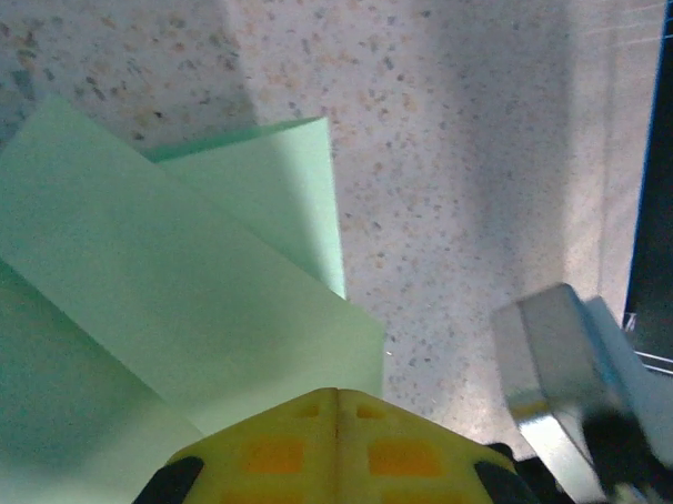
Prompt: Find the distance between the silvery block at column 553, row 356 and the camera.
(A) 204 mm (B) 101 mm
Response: (B) 101 mm

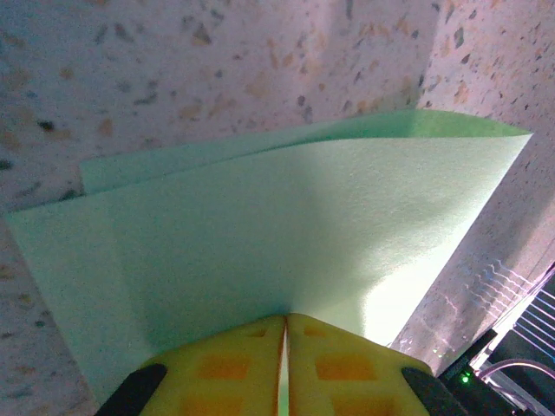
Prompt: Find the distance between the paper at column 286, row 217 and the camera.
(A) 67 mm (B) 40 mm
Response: (A) 67 mm

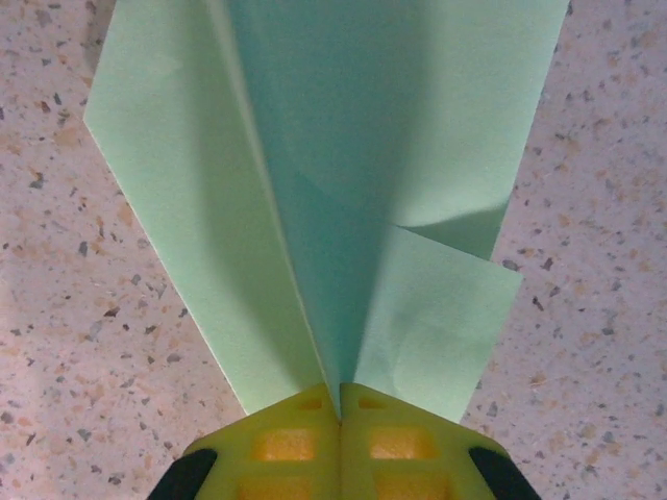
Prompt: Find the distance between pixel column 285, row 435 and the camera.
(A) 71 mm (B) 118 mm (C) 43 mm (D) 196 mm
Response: (A) 71 mm

